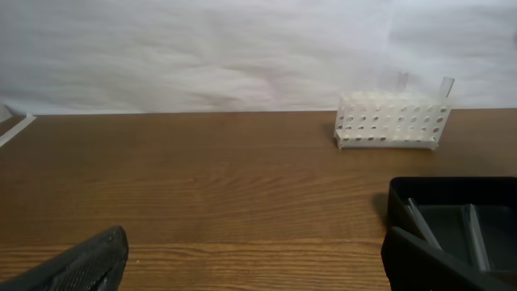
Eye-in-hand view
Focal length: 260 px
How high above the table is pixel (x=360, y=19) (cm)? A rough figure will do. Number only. 20
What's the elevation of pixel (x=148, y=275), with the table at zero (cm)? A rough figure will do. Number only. 0
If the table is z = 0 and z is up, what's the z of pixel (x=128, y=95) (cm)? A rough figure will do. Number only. 4
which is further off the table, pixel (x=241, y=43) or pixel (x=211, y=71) pixel (x=241, y=43)
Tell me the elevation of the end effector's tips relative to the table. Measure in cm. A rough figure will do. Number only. 17
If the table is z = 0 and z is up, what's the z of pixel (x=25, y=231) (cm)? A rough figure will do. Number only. 0
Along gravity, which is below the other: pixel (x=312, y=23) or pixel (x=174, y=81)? pixel (x=174, y=81)
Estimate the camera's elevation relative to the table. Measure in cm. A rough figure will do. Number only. 25
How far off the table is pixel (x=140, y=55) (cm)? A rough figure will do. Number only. 13
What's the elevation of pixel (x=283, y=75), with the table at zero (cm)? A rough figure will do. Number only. 9
